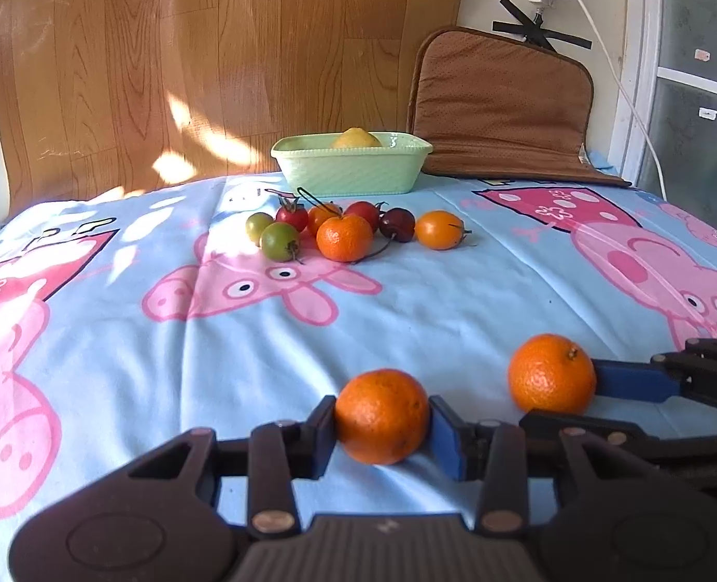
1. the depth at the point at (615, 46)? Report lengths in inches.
21.3
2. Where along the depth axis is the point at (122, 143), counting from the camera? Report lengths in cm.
47.7
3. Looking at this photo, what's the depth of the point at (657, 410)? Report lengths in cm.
15.1
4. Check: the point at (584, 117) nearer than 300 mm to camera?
No
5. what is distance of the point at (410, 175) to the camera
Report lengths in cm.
39.5
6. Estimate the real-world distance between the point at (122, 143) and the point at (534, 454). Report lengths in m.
0.626
